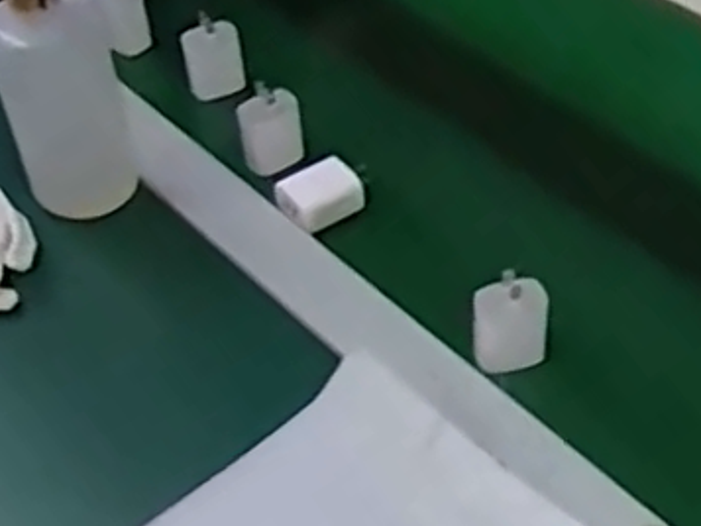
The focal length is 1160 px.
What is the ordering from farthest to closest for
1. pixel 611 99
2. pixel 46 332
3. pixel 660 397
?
pixel 611 99 > pixel 660 397 > pixel 46 332

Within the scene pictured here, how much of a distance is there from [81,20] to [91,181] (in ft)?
0.370

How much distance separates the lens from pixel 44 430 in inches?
26.01

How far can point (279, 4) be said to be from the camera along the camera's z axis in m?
1.026

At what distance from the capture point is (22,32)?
71.6 cm

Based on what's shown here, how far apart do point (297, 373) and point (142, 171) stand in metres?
0.231

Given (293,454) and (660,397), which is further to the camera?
(660,397)

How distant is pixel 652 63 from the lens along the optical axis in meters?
1.073

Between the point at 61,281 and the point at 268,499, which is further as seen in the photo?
the point at 61,281

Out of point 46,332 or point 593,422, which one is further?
point 593,422

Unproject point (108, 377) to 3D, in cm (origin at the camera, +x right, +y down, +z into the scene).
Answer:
(-13.7, 6.6, 66.8)

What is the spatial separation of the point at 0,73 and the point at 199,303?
0.195 metres

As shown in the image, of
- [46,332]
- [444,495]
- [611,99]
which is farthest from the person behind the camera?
[611,99]

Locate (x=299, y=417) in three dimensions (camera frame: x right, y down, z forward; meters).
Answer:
(-0.027, 0.083, 0.624)

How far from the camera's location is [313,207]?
77.3cm

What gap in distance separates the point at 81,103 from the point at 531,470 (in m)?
0.382

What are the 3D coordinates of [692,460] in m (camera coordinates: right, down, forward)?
(0.234, 0.135, 0.778)

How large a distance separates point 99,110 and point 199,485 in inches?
11.17

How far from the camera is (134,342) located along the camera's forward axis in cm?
68.4

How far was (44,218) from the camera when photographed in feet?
2.558

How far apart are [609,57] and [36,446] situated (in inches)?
25.89

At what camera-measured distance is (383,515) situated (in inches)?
22.25

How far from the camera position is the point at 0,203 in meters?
0.754
